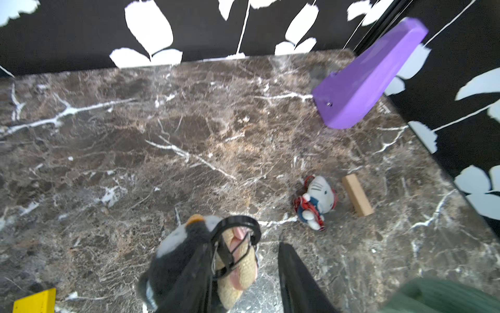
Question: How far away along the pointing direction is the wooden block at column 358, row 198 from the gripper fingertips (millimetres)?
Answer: 202 mm.

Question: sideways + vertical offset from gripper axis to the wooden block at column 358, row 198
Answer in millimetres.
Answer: 219 mm right, 140 mm down.

